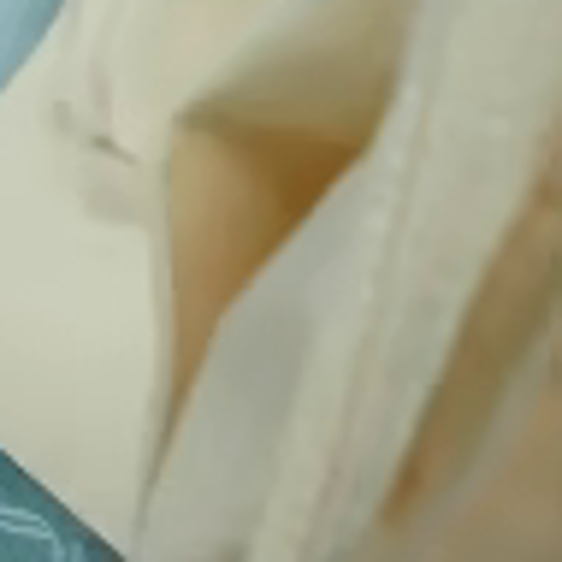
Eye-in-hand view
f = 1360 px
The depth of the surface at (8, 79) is 15.1 inches.
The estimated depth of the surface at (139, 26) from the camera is 14.1 inches.
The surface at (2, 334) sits 14.9 inches from the camera.
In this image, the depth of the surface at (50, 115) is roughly 14.8 inches.
